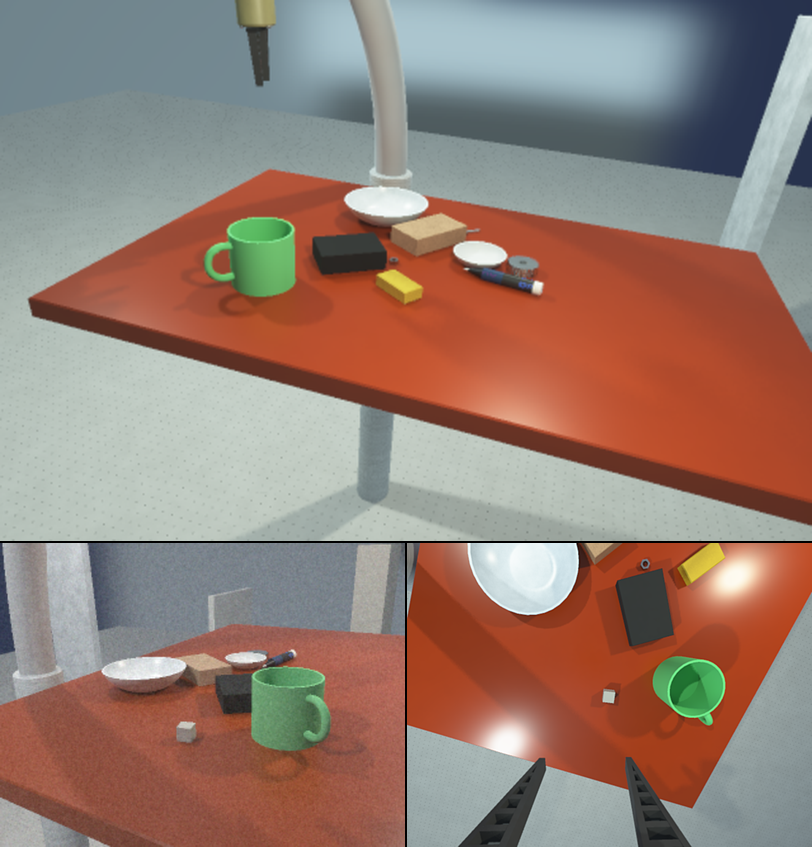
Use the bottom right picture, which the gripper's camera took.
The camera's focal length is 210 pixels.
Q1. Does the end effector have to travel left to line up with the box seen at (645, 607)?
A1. No

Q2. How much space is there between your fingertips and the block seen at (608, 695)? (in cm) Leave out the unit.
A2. 22.3

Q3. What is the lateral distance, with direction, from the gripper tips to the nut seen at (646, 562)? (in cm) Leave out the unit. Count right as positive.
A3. +8.5

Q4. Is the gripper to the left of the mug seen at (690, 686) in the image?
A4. Yes

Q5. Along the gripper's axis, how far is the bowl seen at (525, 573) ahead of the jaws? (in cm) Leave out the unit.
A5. 24.3

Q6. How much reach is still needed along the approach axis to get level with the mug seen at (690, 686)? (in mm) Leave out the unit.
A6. 241

